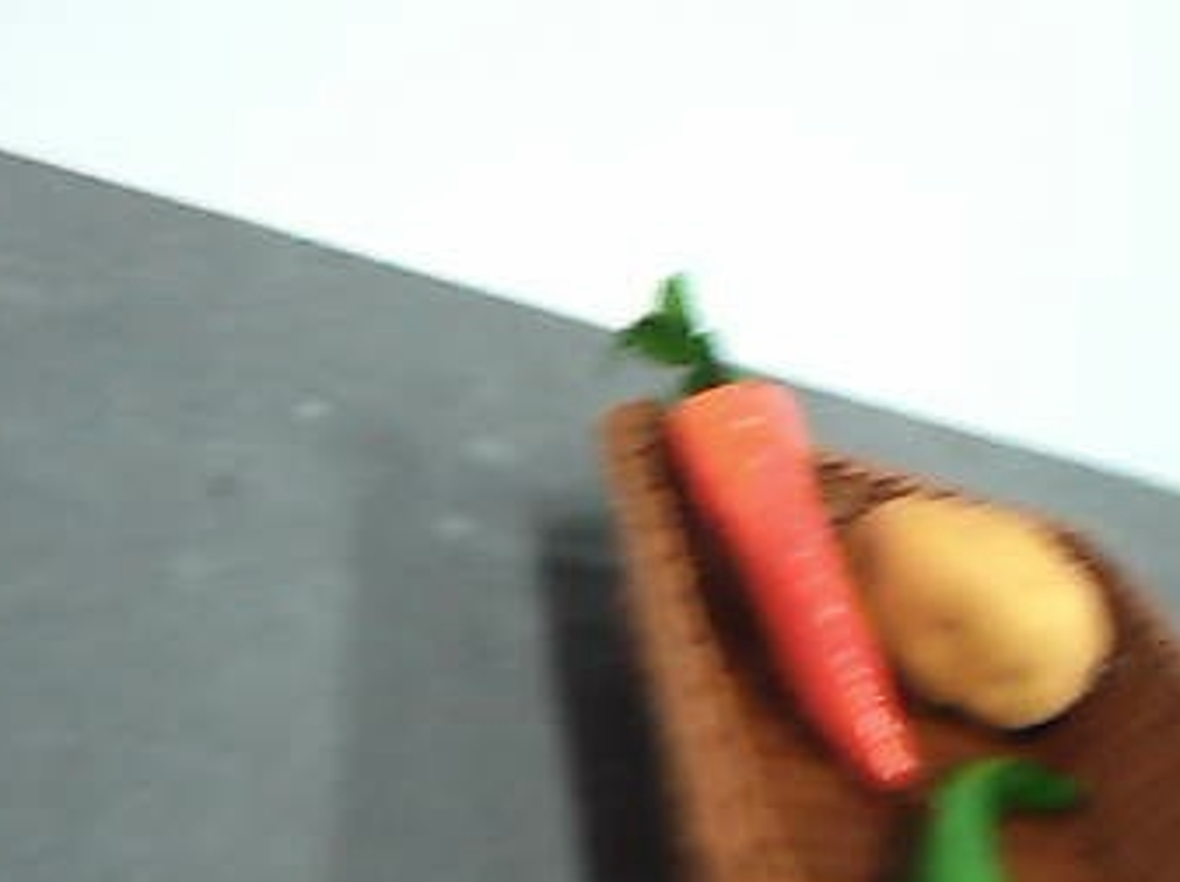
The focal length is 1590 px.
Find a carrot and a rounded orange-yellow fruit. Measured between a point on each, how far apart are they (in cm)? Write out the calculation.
Carrot: pixel (789, 565), depth ~ 46.4 cm
Rounded orange-yellow fruit: pixel (978, 607), depth ~ 48.5 cm
Offset in the image plane ~ 6.0 cm
Depth offset = 48.5 - 46.4 = 2.1 cm
Distance = sqrt(offset in the image plane**2 + depth offset**2) = sqrt(6.0**2 + 2.1**2) = 6.4 cm
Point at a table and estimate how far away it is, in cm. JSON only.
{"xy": [19, 635], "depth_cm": 38.6}
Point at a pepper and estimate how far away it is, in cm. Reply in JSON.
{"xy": [964, 876], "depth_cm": 37.5}
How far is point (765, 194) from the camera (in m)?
0.762
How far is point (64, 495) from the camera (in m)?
0.452
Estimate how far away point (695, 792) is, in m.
0.325
